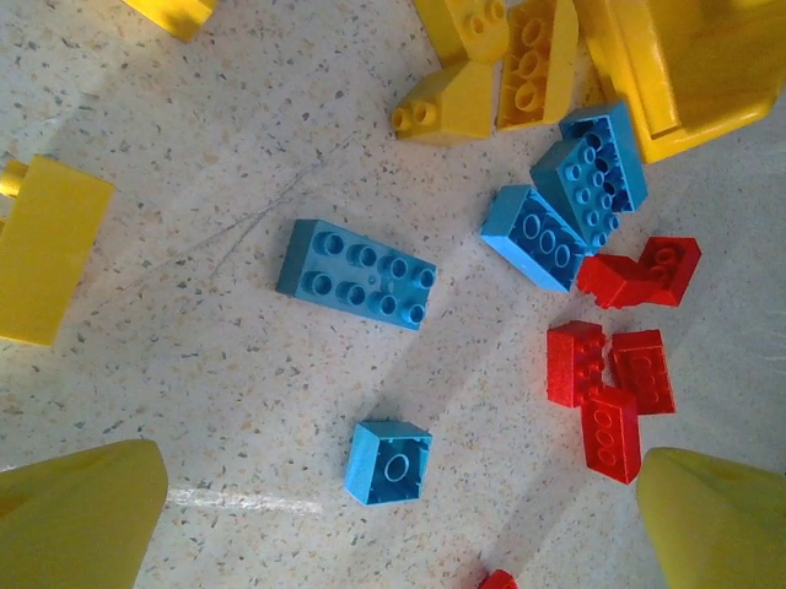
Q1. gripper too close to the long blue brick at (357, 273). which way should it move sideways, left or right?
(A) right (B) left
A1. A

Q2. Which is it in the photo: is the small blue brick at (388, 463) up or down from the long blue brick at (357, 273)?
(A) up (B) down
A2. B

